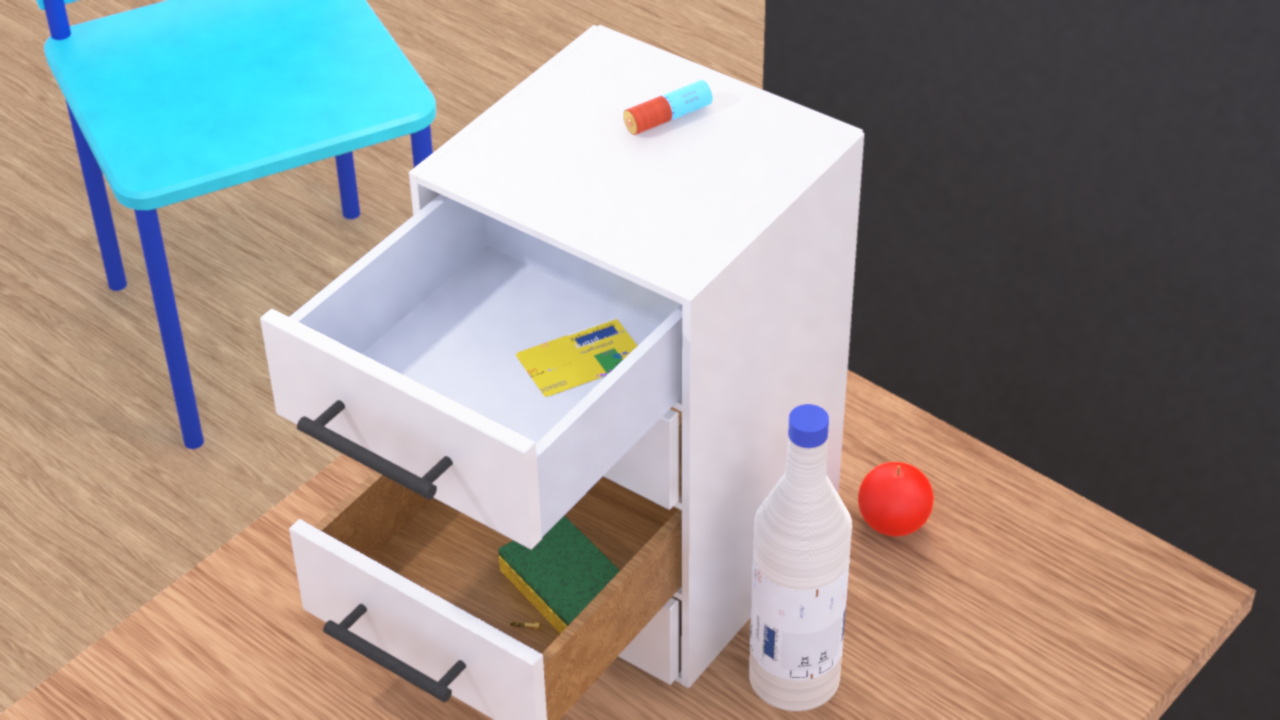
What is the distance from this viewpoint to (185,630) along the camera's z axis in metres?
1.904

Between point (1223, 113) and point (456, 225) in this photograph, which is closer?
point (456, 225)

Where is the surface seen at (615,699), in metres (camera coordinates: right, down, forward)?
(-0.020, 0.282, 1.844)

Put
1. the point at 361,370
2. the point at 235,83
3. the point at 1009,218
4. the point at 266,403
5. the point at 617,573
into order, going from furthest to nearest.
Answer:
the point at 266,403
the point at 235,83
the point at 1009,218
the point at 617,573
the point at 361,370

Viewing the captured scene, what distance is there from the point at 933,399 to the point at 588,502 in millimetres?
727

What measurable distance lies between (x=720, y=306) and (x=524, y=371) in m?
0.161

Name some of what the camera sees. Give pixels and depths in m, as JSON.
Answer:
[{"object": "battery", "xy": [667, 107], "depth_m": 1.697}, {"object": "sponge", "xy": [558, 572], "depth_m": 1.760}]

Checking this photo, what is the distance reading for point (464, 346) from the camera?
5.511 feet

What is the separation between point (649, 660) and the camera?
184.1 centimetres

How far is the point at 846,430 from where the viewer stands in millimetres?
2073

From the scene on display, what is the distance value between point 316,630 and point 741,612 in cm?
36.4

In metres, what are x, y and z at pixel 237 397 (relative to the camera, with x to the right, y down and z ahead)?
(-0.581, 0.054, 3.212)

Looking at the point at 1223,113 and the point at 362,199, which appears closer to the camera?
the point at 1223,113

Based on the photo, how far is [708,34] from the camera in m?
3.867

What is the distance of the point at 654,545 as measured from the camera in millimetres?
1712

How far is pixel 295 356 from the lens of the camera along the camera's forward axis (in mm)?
1568

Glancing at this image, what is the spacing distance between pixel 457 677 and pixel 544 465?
0.260 meters

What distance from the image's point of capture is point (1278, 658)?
2.327 meters
